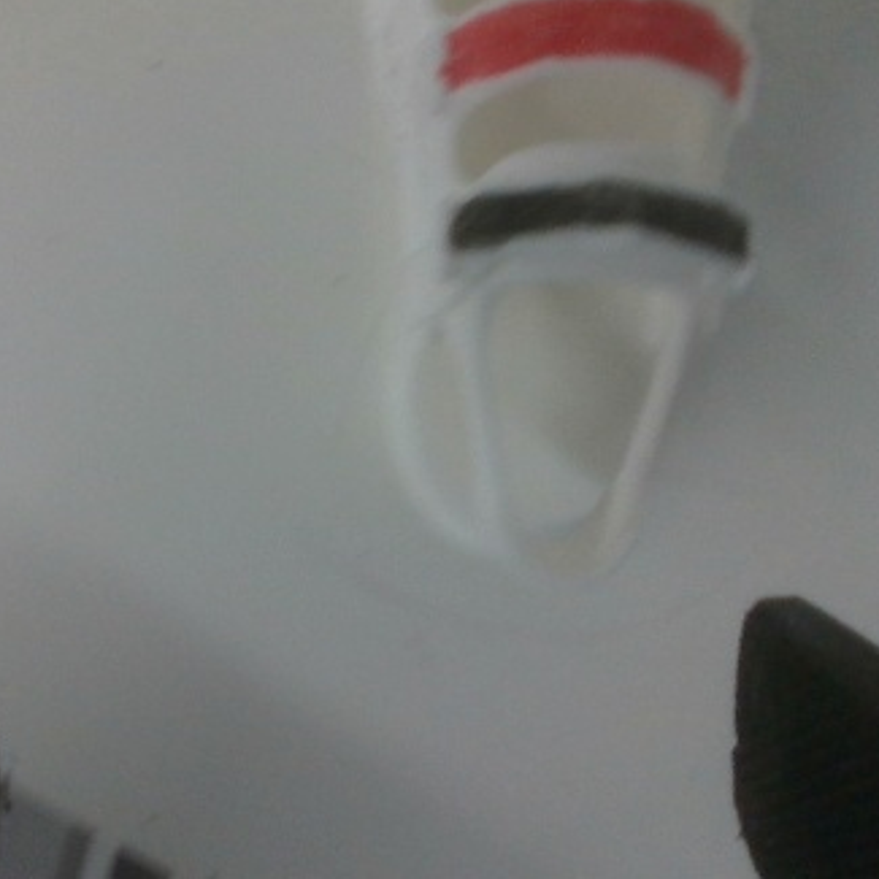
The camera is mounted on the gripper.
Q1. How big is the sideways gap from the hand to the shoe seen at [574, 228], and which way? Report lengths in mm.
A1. Estimate: 26 mm to the right.

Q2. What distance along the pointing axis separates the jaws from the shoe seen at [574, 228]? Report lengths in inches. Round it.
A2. Roughly 2 in ahead of the tips.

